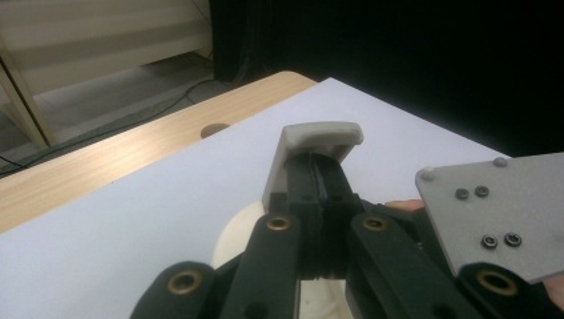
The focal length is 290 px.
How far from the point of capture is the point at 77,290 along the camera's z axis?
217 millimetres

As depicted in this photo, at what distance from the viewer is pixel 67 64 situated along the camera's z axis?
120.1 centimetres

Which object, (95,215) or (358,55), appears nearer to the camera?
(95,215)

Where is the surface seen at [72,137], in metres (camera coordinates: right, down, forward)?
(-1.000, -0.106, 1.366)

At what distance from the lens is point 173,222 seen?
0.887 ft

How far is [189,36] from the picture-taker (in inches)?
62.20

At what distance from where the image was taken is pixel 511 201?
10.4 centimetres

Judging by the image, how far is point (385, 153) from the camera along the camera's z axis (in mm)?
382

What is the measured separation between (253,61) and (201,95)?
1.586 ft

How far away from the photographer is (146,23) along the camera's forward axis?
1362 mm

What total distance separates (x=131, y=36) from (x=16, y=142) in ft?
2.313

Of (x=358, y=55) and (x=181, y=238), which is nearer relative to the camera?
(x=181, y=238)

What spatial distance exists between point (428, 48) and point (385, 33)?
0.140m

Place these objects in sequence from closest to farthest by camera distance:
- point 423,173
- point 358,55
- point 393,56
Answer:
point 423,173, point 393,56, point 358,55

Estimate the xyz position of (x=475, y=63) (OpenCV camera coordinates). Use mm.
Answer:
(467, -234, 691)

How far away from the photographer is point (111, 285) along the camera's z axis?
0.222 meters

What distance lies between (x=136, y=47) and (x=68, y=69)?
0.310 metres

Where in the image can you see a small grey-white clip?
[322, 133]
